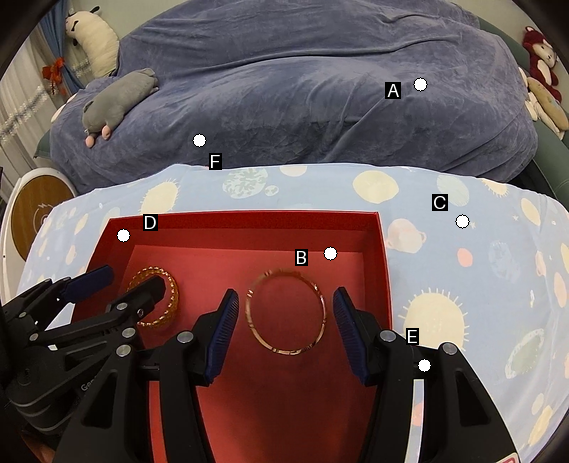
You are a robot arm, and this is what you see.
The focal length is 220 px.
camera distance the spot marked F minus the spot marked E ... 54.1 cm
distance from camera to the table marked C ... 17.0 cm
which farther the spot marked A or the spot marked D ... The spot marked A
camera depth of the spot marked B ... 17.0 cm
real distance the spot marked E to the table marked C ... 18.0 cm
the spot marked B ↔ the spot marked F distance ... 61.6 cm
